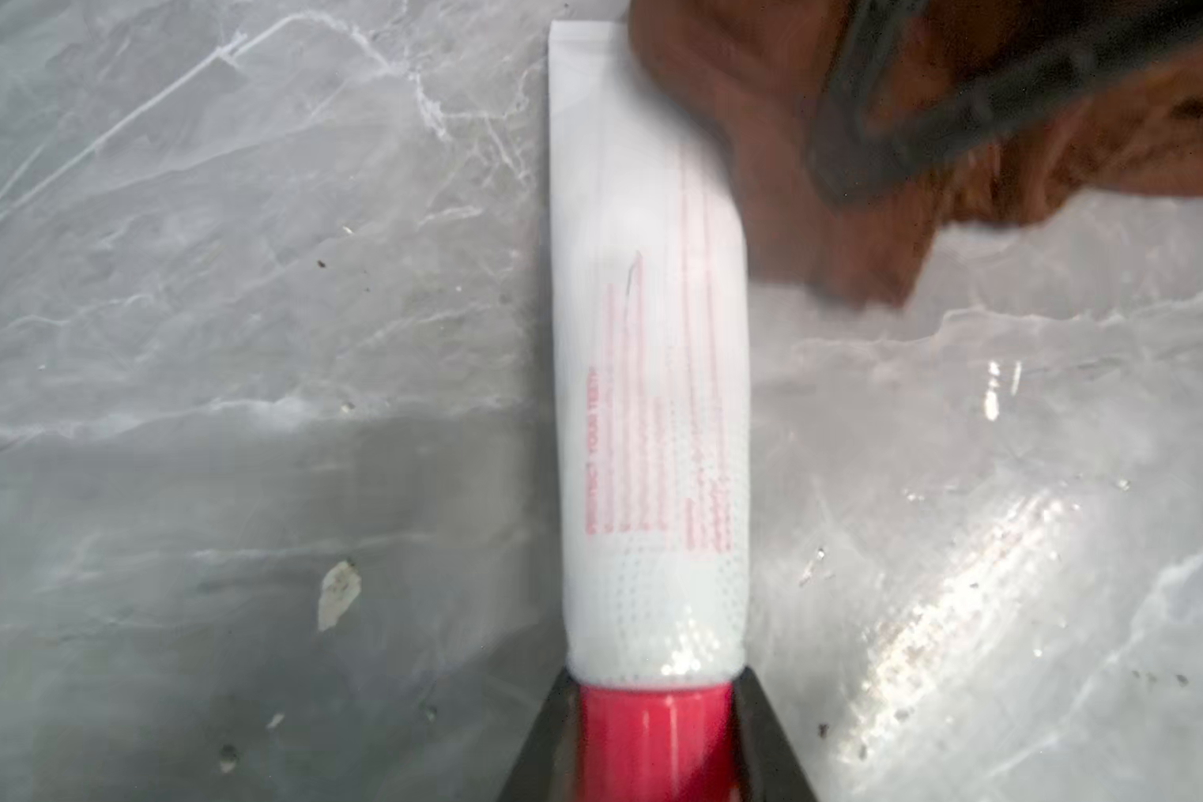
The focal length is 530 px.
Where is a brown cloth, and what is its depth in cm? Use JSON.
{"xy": [1193, 115], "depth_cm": 11.8}
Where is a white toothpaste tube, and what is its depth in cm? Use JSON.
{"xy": [650, 276], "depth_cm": 10.2}
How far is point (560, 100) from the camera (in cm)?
11.9
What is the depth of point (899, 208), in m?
0.11
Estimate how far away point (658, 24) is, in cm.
11.1
